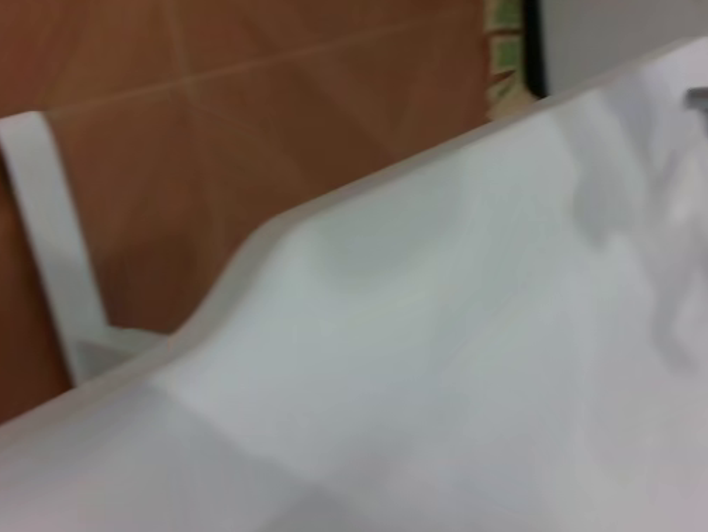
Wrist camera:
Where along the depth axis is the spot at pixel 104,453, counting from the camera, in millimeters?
It's about 244 mm away.
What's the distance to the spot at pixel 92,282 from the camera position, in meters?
Estimated at 1.077 m.
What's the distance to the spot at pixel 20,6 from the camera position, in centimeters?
100.6 cm or so.
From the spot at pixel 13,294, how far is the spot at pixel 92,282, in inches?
Around 3.9 in.
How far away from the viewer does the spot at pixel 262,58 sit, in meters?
It's roughly 1.279 m from the lens.
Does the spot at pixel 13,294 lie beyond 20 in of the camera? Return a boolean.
True
